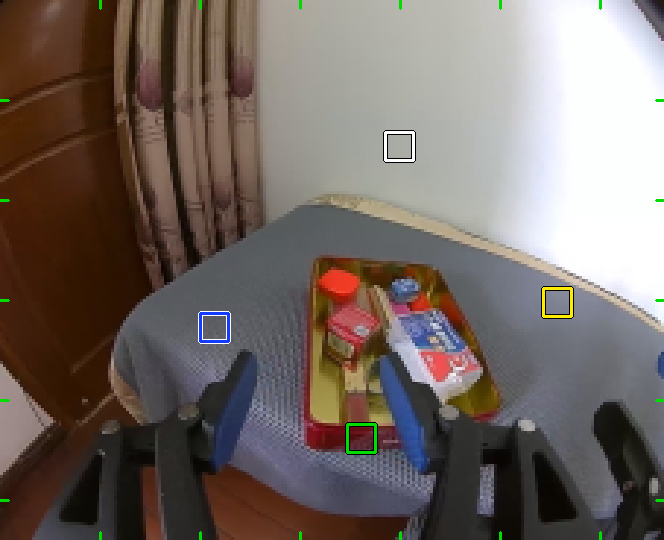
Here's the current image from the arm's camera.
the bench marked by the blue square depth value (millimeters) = 327
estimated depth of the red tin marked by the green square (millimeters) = 193
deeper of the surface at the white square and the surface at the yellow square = surface at the white square
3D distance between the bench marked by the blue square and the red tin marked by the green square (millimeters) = 227
